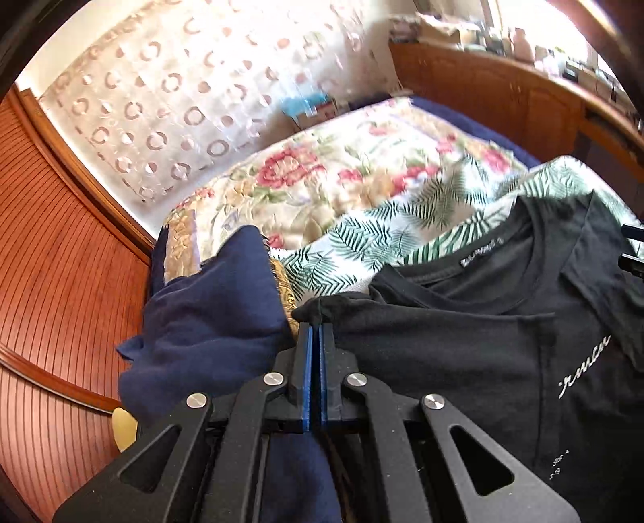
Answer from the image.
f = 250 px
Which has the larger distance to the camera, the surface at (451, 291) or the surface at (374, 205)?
The surface at (374, 205).
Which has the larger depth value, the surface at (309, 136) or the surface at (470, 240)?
The surface at (309, 136).
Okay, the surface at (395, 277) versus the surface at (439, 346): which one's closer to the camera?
The surface at (439, 346).
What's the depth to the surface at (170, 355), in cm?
About 14 centimeters.
